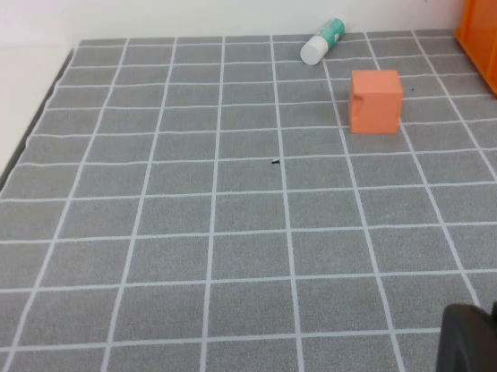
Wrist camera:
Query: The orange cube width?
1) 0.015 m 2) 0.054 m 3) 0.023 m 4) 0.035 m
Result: 4)
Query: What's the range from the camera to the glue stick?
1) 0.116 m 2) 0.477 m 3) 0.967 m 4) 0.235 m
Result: 2)
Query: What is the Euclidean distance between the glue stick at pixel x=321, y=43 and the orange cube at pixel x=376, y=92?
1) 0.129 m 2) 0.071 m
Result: 1)
